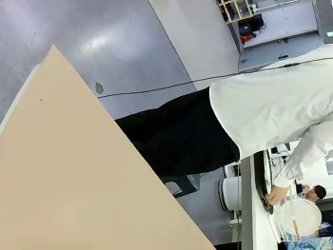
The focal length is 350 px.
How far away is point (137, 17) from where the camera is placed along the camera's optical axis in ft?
9.13

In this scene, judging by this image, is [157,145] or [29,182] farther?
[157,145]

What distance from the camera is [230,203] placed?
3278mm

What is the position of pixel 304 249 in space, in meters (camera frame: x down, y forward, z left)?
(0.819, 2.066, -0.920)

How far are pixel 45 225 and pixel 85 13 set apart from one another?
6.350 feet

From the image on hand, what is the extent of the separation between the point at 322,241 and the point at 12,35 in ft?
7.15

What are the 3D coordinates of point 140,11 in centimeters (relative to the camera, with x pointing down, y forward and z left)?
(-97.2, 286.2, 23.4)

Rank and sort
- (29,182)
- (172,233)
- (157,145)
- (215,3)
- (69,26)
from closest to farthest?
(29,182) < (172,233) < (157,145) < (69,26) < (215,3)

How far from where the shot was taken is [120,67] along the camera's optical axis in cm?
232.8

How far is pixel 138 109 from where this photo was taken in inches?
95.44

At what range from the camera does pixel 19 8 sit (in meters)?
1.51

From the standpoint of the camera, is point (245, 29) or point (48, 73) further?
point (245, 29)

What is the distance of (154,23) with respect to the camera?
3108mm

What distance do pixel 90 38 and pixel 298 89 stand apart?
1.39 metres

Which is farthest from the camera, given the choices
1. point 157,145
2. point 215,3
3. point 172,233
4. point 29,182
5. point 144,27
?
point 215,3

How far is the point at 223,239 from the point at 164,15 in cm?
228.2

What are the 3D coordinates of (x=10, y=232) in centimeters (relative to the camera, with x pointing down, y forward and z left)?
(9.6, 29.1, 14.8)

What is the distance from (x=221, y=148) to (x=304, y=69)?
39.7 centimetres

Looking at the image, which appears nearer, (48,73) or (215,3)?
(48,73)

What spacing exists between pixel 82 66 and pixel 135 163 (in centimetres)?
149.2

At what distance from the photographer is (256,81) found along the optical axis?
1139 mm

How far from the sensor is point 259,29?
6.11m

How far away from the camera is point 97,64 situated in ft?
6.81
